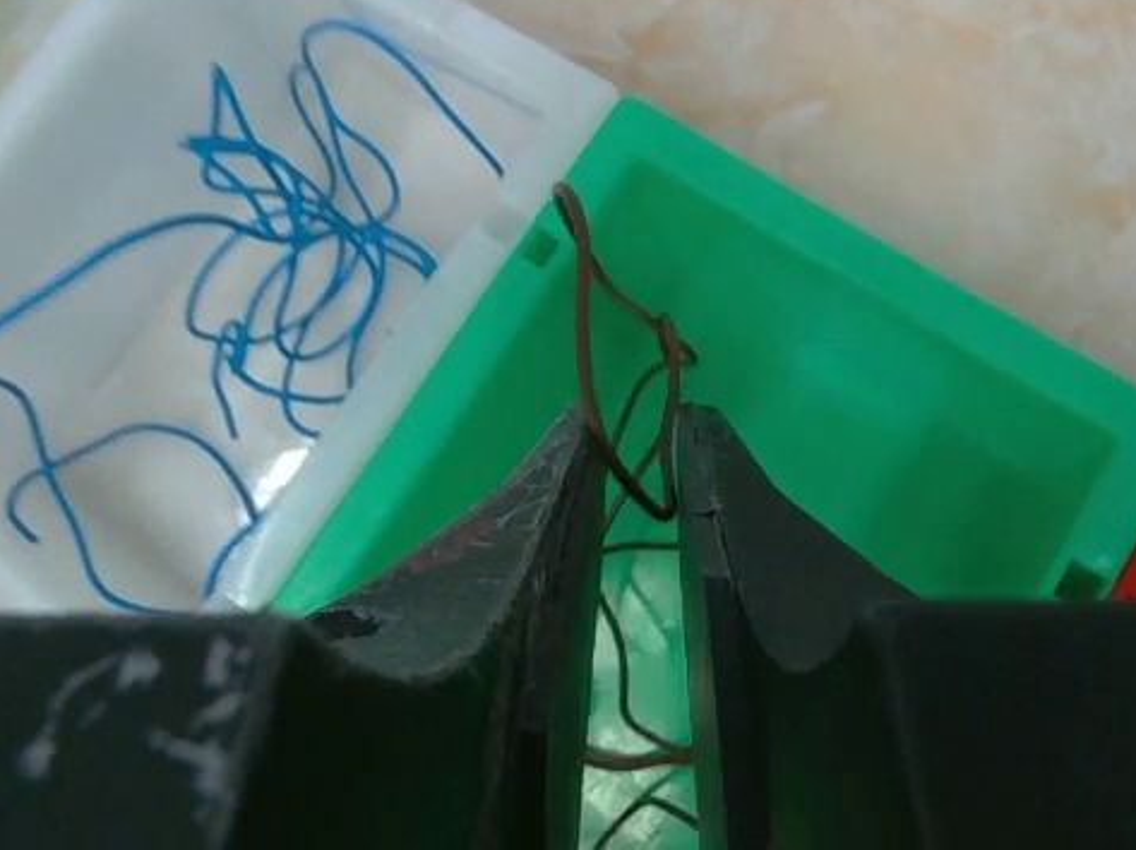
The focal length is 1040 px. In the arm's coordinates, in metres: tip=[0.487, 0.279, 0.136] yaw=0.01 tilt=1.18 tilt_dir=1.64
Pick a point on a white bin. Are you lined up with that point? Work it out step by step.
White bin: pixel (80, 171)
Spot straight below the gripper: (715, 501)
Offset right in the picture: about -0.142 m
Offset up in the picture: about 0.071 m
Picture right, in the arm's axes = (cos(yaw), sin(yaw)) = (cos(0.01), sin(0.01)) = (1.000, 0.010)
Picture up, in the arm's axes = (-sin(yaw), cos(yaw)) = (-0.010, 1.000)
Move = offset right * picture right + offset up * picture up = -0.142 * (1.000, 0.010) + 0.071 * (-0.010, 1.000) = (-0.143, 0.070) m
New position = tip + move = (0.487, 0.279) + (-0.143, 0.070) = (0.344, 0.349) m
Length of the move = sqrt((-0.143)^2 + 0.070^2) = 0.159 m
Lined up (within 0.02 m)? 0.159 >= 0.02, so no
